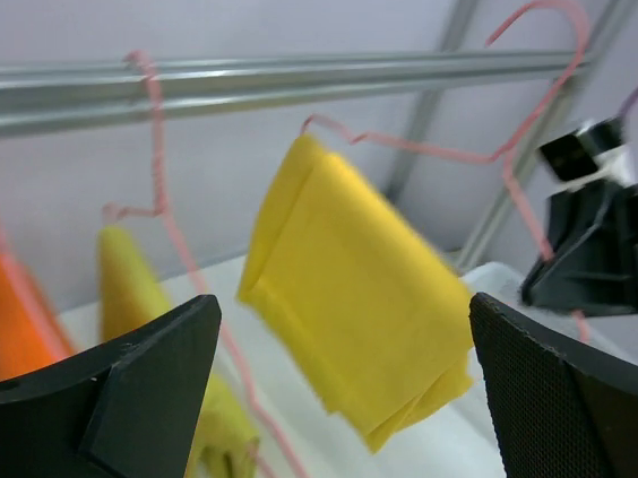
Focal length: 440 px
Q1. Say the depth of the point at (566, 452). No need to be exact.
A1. 8 cm from the camera.

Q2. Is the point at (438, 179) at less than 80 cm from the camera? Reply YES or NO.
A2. NO.

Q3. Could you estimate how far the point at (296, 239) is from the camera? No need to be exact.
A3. I'd estimate 42 cm.

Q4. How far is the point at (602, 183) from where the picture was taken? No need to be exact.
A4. About 32 cm.

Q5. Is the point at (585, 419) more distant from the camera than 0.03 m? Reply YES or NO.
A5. YES.

